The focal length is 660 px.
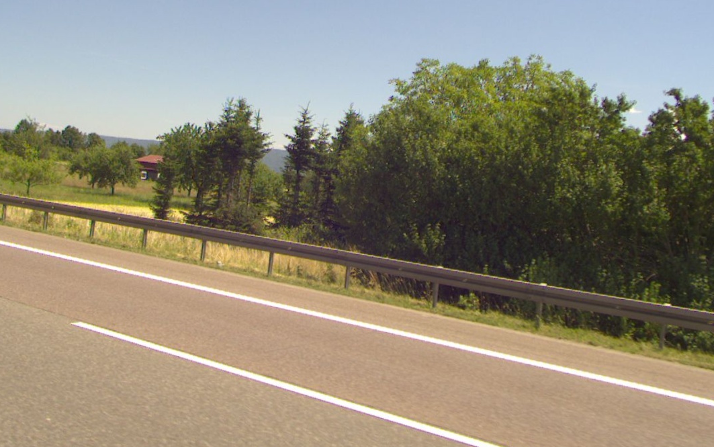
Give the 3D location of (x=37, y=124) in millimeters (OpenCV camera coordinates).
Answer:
(-33873, -10142, 67924)

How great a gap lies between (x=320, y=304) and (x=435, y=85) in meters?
28.8

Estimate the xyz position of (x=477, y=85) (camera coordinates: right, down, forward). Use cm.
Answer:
(709, -790, 3976)

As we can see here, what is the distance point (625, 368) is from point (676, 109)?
8265 mm

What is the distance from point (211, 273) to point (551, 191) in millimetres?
7948

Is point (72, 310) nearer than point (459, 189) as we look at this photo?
Yes

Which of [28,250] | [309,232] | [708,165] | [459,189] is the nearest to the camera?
[28,250]

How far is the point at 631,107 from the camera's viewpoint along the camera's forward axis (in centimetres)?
1572

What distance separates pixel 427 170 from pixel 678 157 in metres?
5.47

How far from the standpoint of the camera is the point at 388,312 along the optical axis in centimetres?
1165

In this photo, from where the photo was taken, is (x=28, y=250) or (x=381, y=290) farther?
(x=381, y=290)

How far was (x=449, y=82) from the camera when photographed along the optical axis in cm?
3707

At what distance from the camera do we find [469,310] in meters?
14.4

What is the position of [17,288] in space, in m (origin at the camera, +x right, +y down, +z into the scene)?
(-4.55, 0.84, 8.63)

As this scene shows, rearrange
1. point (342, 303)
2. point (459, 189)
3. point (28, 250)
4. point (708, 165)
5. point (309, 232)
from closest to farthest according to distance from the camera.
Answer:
point (342, 303) < point (28, 250) < point (708, 165) < point (459, 189) < point (309, 232)

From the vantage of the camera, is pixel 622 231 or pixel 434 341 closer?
pixel 434 341

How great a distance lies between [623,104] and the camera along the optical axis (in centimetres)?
1569

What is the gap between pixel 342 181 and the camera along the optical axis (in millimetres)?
17560

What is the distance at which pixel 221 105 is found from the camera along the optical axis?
34969 mm

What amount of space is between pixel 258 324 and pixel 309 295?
150 inches

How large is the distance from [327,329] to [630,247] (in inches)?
363

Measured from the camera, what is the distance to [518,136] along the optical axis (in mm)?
16025

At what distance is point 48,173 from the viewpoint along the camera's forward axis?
51.8 m
